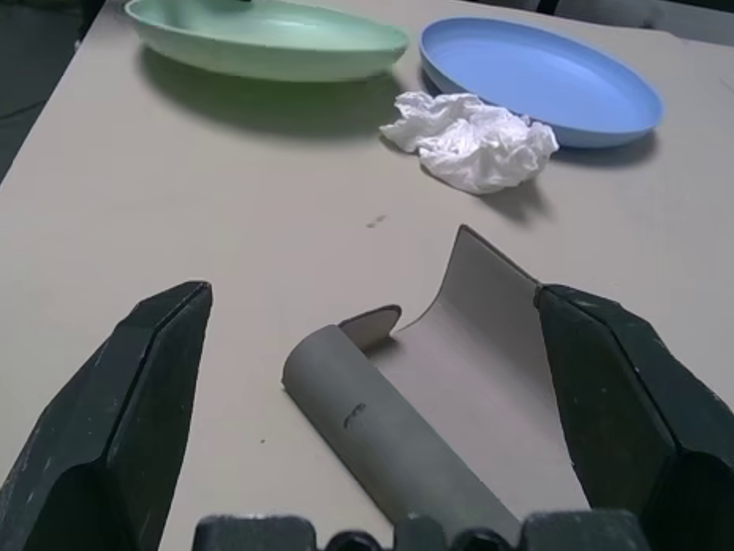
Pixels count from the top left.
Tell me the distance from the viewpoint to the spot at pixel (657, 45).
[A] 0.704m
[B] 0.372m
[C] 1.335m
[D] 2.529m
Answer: A
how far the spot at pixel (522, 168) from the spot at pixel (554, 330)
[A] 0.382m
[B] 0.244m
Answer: B
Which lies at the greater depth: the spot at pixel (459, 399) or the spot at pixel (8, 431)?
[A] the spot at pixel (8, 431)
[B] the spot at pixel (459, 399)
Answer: B
